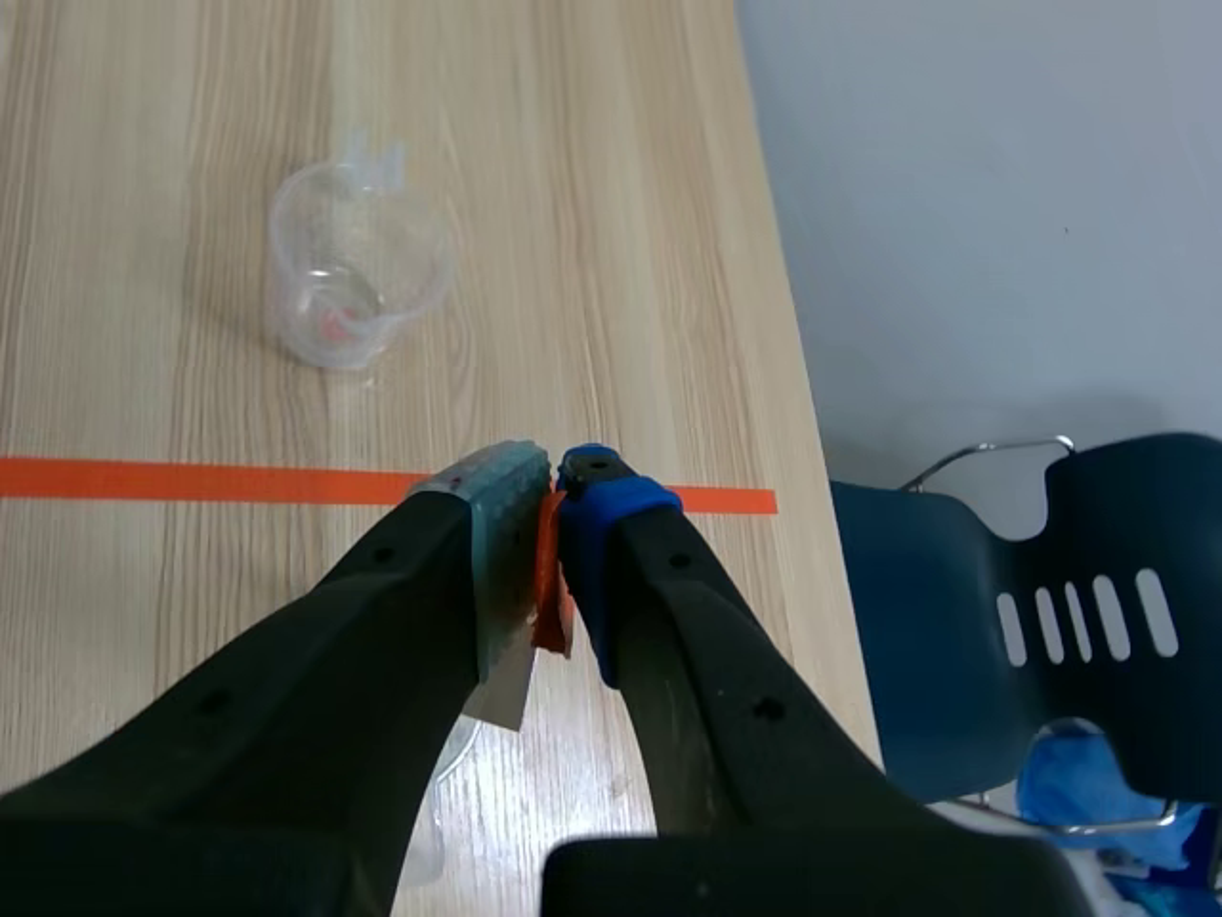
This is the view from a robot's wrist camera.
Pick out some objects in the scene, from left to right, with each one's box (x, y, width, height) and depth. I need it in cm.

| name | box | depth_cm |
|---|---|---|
| orange tape strip | [0, 457, 777, 59] | 34.8 |
| clear plastic cup | [267, 162, 186, 209] | 46.9 |
| dark blue plastic chair | [832, 434, 390, 370] | 115.5 |
| blue plastic bag | [1016, 734, 185, 137] | 133.9 |

